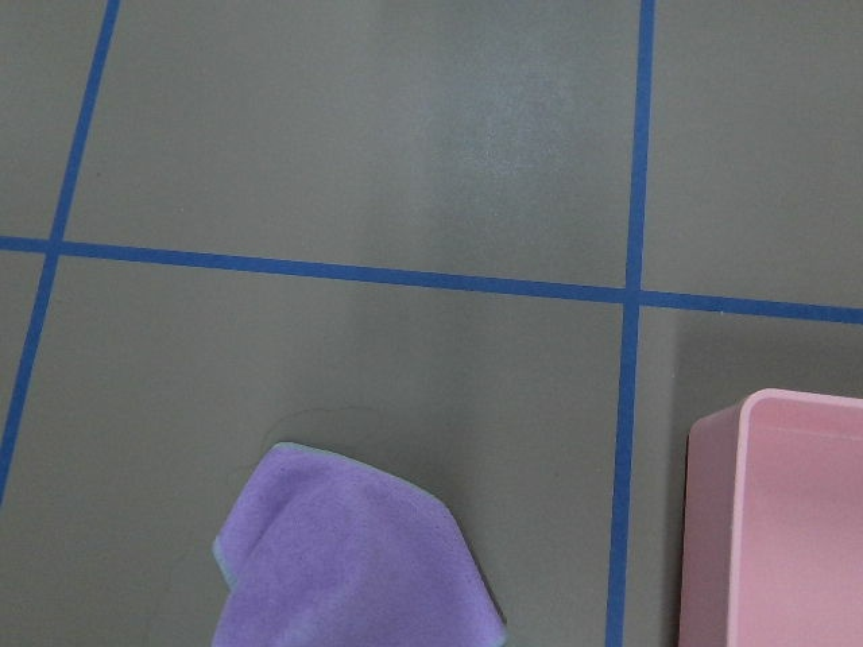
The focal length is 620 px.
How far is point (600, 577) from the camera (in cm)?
37.1
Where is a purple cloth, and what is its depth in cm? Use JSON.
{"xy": [340, 556], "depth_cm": 33.8}
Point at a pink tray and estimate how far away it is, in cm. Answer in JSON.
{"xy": [774, 477], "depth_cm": 37.2}
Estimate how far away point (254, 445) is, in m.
0.402
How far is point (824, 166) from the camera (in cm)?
40.9
